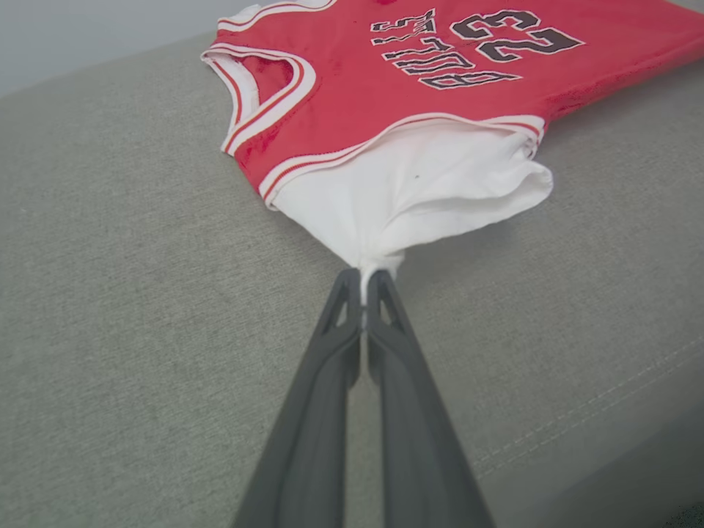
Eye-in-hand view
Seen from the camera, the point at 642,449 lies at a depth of 16.3 cm.
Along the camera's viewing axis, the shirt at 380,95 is 26.5 cm out.
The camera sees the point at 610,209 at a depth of 21.0 cm.
